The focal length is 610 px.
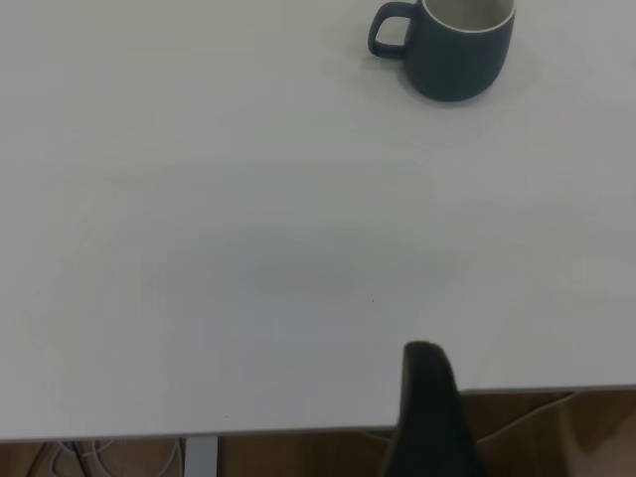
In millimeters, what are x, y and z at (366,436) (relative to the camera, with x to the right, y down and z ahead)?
(84, 388, 1239)

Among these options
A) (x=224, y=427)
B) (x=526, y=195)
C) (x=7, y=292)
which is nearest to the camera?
(x=224, y=427)

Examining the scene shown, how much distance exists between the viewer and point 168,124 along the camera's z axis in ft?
1.868

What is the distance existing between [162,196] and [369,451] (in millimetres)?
868

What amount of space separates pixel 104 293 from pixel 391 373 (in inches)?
9.34

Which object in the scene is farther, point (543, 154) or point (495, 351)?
point (543, 154)

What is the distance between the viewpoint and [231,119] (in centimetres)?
57.4

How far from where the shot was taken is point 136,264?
0.506 meters

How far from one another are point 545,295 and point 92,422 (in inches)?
14.32

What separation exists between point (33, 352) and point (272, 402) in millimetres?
189

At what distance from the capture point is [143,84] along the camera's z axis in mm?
589

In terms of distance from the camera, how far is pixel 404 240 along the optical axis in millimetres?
520

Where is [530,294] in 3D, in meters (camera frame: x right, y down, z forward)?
(0.168, 0.040, 0.500)

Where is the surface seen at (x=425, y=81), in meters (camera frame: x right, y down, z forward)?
(0.094, -0.153, 0.570)

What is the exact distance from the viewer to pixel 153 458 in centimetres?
120.9

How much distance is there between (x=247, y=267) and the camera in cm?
50.6

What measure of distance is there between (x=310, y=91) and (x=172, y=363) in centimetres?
28.7

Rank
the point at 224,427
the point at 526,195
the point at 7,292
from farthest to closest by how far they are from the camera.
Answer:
the point at 526,195 → the point at 7,292 → the point at 224,427

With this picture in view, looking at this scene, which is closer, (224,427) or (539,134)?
(224,427)

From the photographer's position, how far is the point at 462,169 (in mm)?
553

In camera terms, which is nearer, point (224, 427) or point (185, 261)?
point (224, 427)

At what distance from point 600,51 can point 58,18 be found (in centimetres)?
55.0

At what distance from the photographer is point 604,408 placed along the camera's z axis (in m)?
1.292
